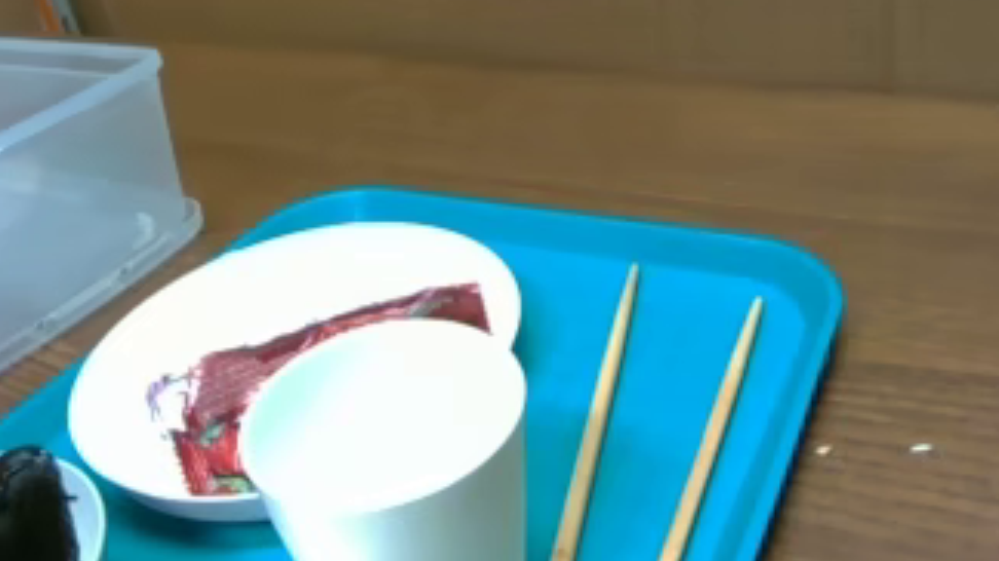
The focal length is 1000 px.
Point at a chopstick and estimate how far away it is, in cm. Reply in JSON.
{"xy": [747, 337], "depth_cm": 40.5}
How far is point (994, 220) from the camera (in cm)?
47.2
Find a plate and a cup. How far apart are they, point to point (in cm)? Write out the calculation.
Plate: pixel (288, 282), depth ~ 47.9 cm
Cup: pixel (383, 420), depth ~ 28.1 cm
Offset across the image ~ 7.8 cm
Depth offset = 47.9 - 28.1 = 19.8 cm
Straight-line distance = sqrt(offset across the image**2 + depth offset**2) = sqrt(7.8**2 + 19.8**2) = 21.3 cm
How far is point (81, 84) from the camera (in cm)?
57.7
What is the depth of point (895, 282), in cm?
43.9
